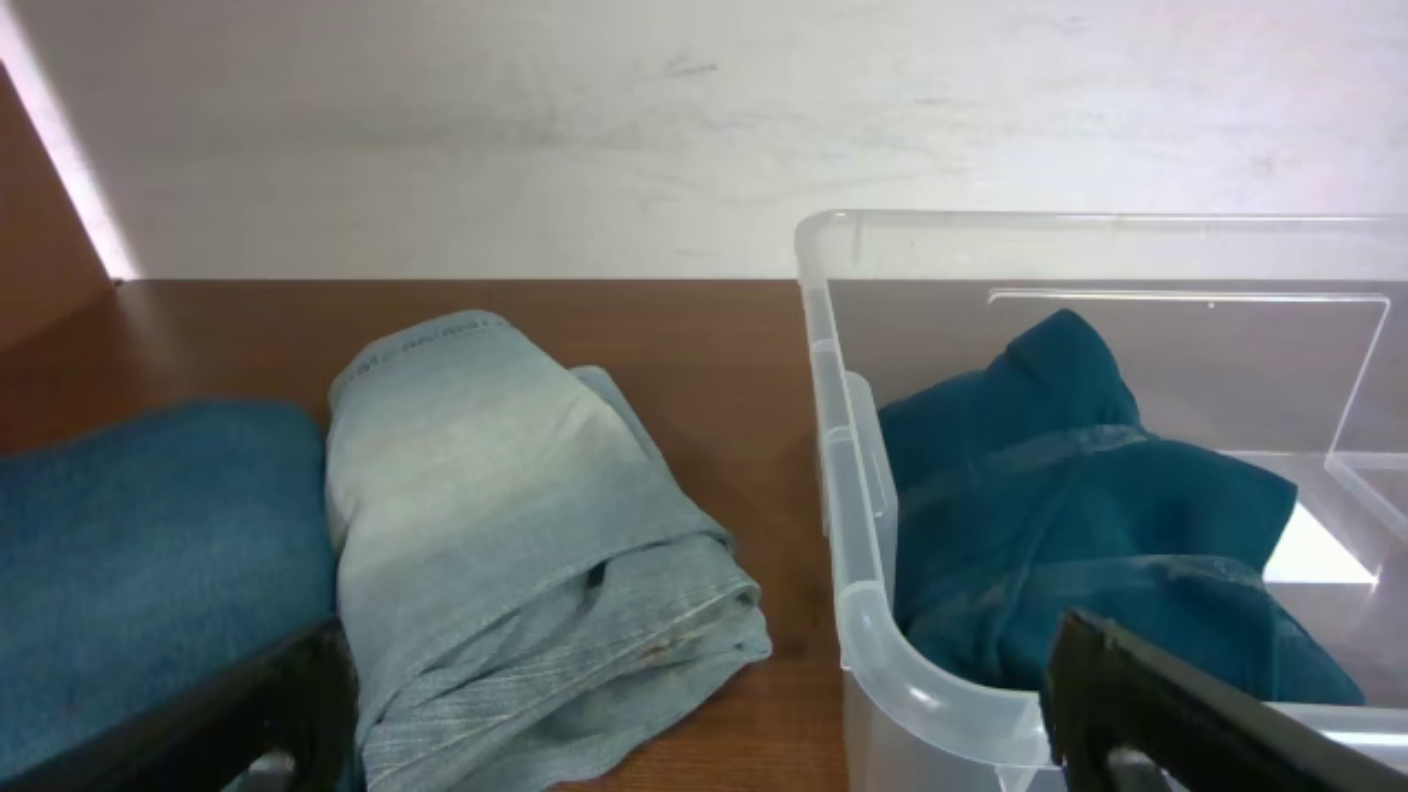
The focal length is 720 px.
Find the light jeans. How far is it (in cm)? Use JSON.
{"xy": [551, 595], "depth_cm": 26.0}
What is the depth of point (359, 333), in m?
0.546
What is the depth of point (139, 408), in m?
0.459
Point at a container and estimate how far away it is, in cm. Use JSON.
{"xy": [1263, 361], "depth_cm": 36.8}
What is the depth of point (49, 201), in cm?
57.9
